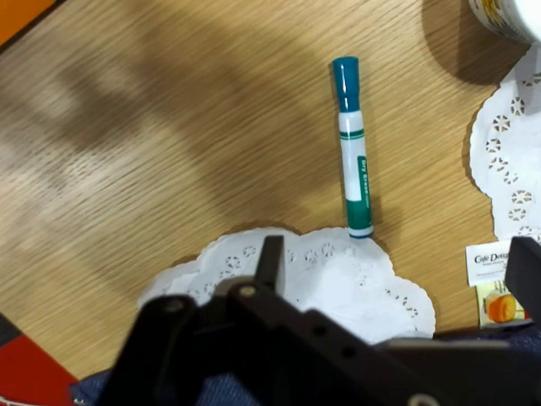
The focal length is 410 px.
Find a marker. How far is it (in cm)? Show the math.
Location: (353, 149)
Endpoints: (344, 57), (360, 238)
Apparent size = √((360 - 344)² + (238 - 57)²) = 182 px
Physical size ≈ 13.3 cm
Depth = focal length × physical size / apparent size = 410 × 13.3 / 182 = 30.0 cm
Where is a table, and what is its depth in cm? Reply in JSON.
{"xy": [426, 158], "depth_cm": 30.7}
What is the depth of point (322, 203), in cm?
32.0
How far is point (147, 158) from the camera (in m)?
0.305
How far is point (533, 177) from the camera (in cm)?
31.3
